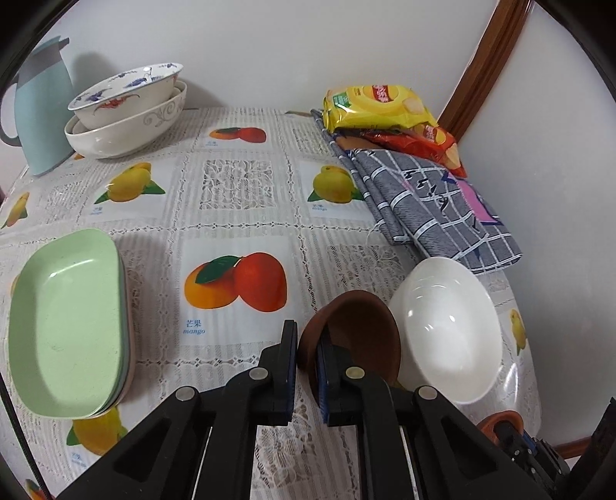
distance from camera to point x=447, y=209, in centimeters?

Depth: 27.8 cm.

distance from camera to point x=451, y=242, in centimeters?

Depth: 20.0 cm.

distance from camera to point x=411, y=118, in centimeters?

Depth: 28.7 cm.

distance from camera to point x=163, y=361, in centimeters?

Depth: 13.8 cm.

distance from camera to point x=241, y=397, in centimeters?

Depth: 6.5 cm.

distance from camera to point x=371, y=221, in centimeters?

Depth: 26.2 cm.

